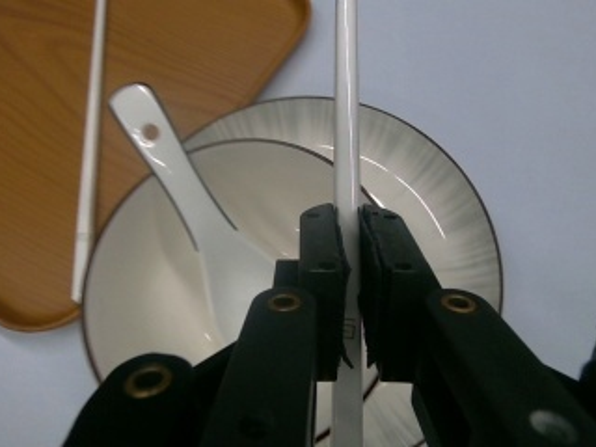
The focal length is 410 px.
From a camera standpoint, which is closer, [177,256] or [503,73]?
[177,256]

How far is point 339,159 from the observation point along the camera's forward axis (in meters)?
0.105

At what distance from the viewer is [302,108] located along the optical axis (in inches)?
8.70

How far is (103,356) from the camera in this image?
141 mm

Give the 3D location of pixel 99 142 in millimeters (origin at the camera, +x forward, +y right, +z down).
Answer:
(241, -116, -48)

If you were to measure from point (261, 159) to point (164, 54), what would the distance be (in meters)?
0.141

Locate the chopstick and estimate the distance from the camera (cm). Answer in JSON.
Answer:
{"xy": [347, 103], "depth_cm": 10.5}

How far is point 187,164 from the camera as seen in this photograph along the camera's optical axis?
0.157 m

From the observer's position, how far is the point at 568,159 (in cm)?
23.8

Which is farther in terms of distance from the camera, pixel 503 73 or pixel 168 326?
pixel 503 73

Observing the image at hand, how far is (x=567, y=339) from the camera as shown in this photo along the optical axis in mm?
205

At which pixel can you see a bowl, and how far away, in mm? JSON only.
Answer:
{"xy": [198, 280], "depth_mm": 186}

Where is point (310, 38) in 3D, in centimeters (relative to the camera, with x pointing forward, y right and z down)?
(26.7, 0.8, -12.3)

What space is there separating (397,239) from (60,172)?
218 mm

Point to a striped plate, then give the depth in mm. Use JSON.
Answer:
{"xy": [438, 187], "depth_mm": 210}

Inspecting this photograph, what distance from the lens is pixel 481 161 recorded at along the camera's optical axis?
236 mm

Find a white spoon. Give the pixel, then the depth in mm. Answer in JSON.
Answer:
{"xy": [162, 168], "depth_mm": 155}

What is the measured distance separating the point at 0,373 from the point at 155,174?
0.140 m

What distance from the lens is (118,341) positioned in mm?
151

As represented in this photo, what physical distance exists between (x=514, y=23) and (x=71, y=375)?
34.3 centimetres
